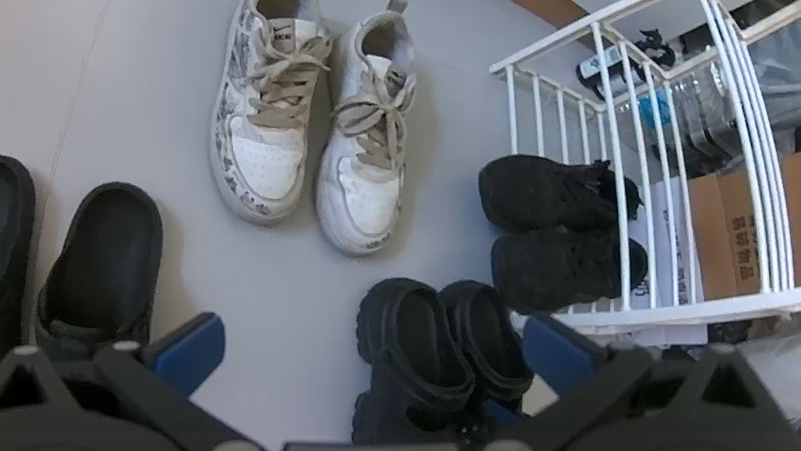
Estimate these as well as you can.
Determine the physical width of the plain white sneaker at [361, 177].
About 8.1 centimetres.
Order the white shoe rack at [572, 106] and the plain white sneaker at [361, 177] by distance to the camera: which is closest?
The plain white sneaker.
Sanity check: how long is the plain white sneaker at [361, 177] really?
About 28.5 centimetres.
How far are the white shoe rack at [572, 106] and the plain white sneaker at [361, 177] from each other?
About 53.0 centimetres.
